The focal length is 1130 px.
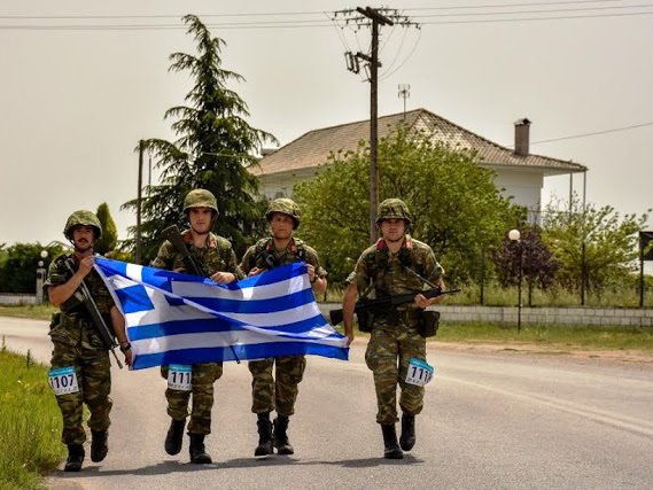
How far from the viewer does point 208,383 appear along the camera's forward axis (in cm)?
877

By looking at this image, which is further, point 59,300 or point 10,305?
point 10,305

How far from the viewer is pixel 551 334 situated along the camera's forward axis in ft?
93.6

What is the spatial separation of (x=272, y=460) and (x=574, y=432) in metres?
3.20

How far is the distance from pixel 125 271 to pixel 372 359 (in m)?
2.07

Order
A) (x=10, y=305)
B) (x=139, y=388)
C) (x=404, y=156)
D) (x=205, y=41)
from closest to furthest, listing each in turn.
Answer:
(x=139, y=388) < (x=404, y=156) < (x=205, y=41) < (x=10, y=305)

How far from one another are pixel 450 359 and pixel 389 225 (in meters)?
11.9

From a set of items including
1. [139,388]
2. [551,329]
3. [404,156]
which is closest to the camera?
[139,388]

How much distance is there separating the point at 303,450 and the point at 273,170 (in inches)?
2586

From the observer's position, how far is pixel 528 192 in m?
68.8

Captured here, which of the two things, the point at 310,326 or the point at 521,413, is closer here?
the point at 310,326

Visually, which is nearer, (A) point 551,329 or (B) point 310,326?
(B) point 310,326

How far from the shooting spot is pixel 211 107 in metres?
49.2

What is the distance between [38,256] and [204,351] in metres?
54.6

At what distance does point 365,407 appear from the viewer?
12.6 m

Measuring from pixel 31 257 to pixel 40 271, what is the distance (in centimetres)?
472

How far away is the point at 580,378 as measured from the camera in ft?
55.1

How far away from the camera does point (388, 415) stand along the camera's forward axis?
28.9ft

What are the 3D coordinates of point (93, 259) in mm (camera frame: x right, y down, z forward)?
(-1761, 113, 8555)

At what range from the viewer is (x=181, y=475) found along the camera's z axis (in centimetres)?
806

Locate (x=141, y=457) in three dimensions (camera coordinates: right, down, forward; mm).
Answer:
(-1501, 1725, 9199)

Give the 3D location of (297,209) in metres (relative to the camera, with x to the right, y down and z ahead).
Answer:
(-0.23, -0.29, 9.23)

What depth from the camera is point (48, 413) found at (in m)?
11.0
